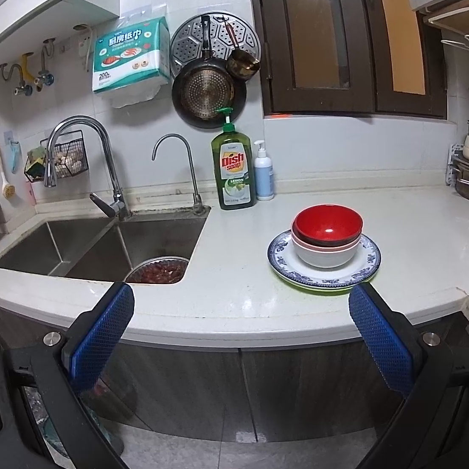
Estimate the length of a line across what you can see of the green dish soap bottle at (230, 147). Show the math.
True span ≈ 29.2 cm
Edges: (226, 107), (238, 208)
Span in pixels = √((238 − 226)² + (208 − 107)²) = 102 px
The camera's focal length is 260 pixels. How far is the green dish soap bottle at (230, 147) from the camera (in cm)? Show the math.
Depth = focal length × true span ÷ span in pixels = 260 × 29.2 ÷ 102 = 74.4 cm
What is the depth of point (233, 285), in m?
0.451
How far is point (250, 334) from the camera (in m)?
0.348
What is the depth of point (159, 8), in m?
0.628
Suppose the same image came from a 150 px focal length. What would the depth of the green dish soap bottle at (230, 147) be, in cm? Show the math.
Depth = focal length × true span ÷ span in pixels = 150 × 29.2 ÷ 102 = 42.9 cm
